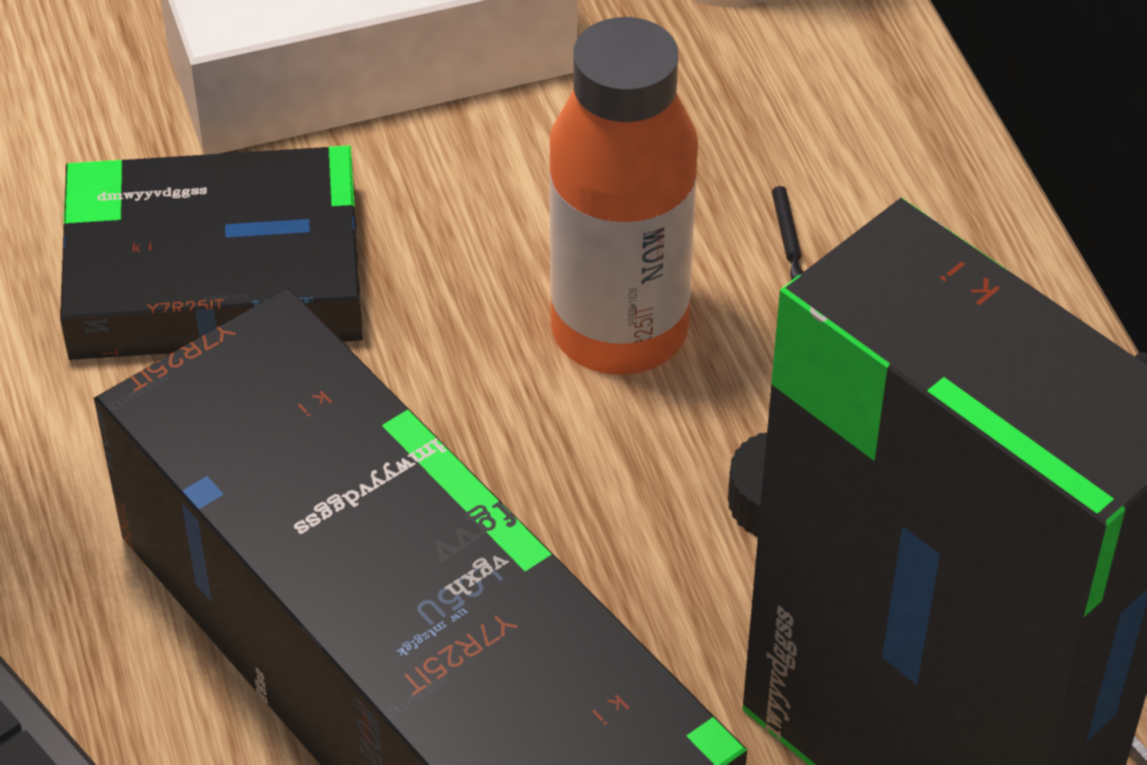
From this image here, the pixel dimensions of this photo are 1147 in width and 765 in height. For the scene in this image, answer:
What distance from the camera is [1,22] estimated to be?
0.97 m

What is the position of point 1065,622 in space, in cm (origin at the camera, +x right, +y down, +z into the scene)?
(11.3, 5.5, 63.4)

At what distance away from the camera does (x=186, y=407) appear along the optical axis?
76.7 centimetres

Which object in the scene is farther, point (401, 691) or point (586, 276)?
point (586, 276)

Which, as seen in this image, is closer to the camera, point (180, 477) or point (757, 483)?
point (180, 477)

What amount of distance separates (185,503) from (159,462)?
0.01 meters

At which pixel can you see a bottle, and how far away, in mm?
(622, 201), 803 mm

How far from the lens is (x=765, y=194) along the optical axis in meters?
0.91

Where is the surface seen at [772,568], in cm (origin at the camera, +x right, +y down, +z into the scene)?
(5.2, 4.9, 72.2)

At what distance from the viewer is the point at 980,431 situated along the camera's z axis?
24.32 inches

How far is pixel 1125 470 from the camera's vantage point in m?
0.61

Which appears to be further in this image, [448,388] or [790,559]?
[448,388]

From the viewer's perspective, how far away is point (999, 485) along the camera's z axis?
62.3cm

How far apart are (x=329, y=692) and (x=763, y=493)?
5.02 inches

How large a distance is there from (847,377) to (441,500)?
14.6 cm

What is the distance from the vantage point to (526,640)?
0.72m

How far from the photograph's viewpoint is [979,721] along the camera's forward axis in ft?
2.26

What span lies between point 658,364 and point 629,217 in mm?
71
